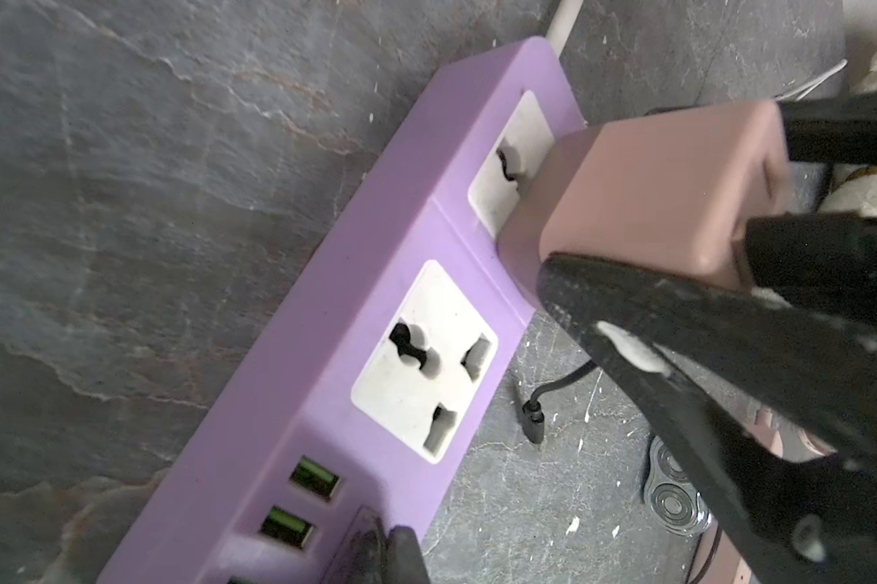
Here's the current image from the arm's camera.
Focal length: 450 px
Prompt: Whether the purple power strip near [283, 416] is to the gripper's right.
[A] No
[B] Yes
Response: [A]

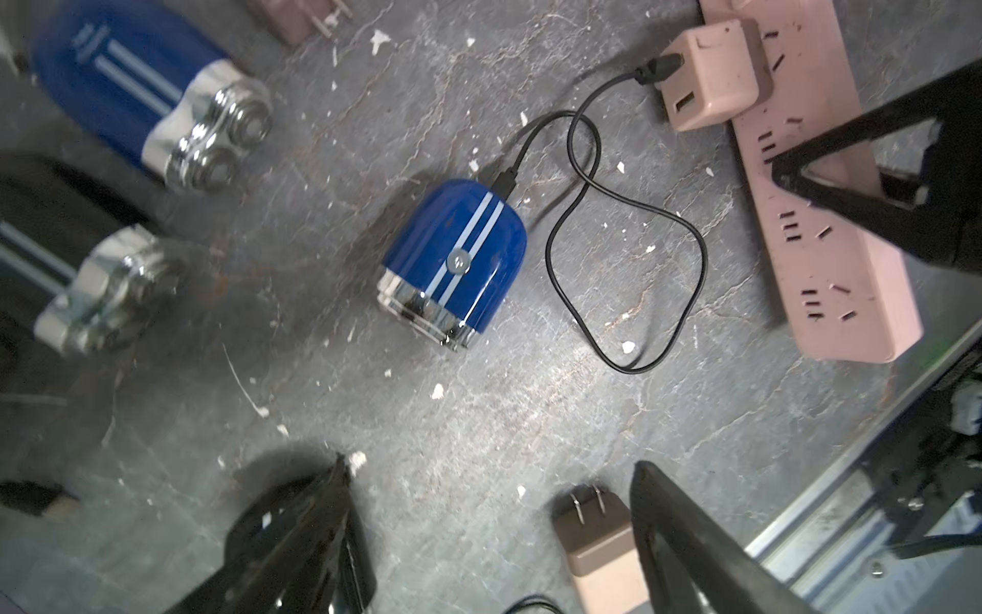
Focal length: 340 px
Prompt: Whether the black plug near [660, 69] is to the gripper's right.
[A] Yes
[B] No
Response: [A]

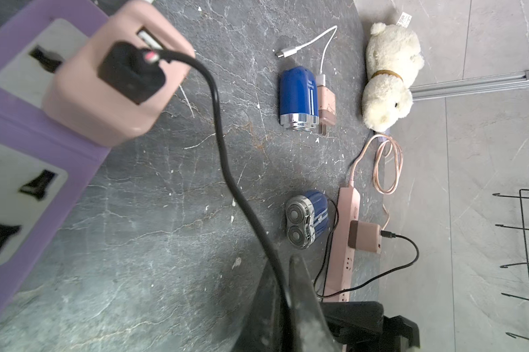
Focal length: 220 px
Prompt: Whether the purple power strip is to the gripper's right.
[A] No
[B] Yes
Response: [A]

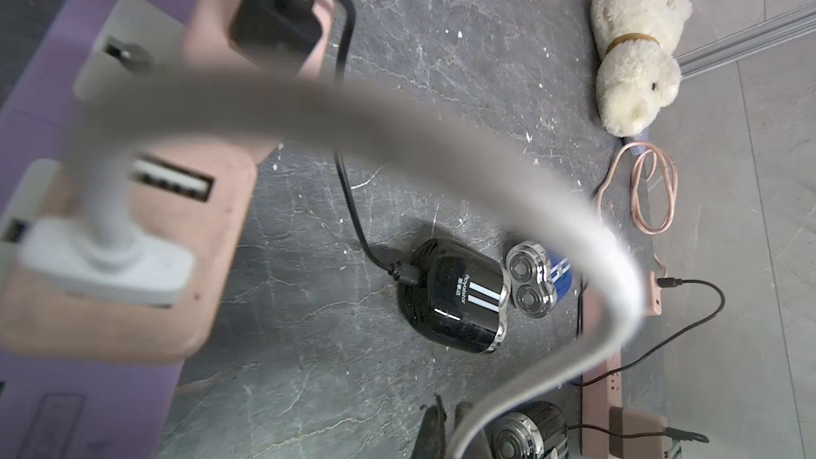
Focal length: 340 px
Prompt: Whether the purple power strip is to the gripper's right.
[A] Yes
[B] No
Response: [B]

